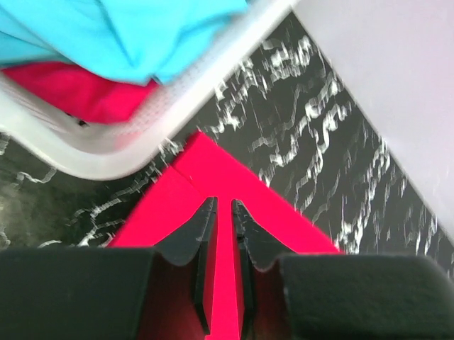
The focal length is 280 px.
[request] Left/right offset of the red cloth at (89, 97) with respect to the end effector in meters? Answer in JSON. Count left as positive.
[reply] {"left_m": 0.110}
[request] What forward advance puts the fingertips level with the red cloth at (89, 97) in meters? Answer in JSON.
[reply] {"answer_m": 0.105}
